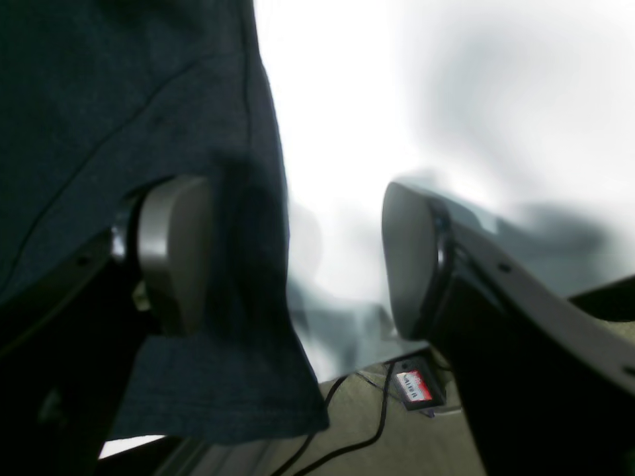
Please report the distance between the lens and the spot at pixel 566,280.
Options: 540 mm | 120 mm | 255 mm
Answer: 120 mm
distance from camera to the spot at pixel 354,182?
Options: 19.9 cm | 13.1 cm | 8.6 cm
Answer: 13.1 cm
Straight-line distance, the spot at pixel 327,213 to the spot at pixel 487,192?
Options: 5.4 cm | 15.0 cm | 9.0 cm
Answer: 5.4 cm
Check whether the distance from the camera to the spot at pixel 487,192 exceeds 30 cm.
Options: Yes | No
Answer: No
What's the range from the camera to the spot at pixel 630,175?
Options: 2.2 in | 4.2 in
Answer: 4.2 in
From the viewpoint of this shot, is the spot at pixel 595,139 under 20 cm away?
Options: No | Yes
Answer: Yes
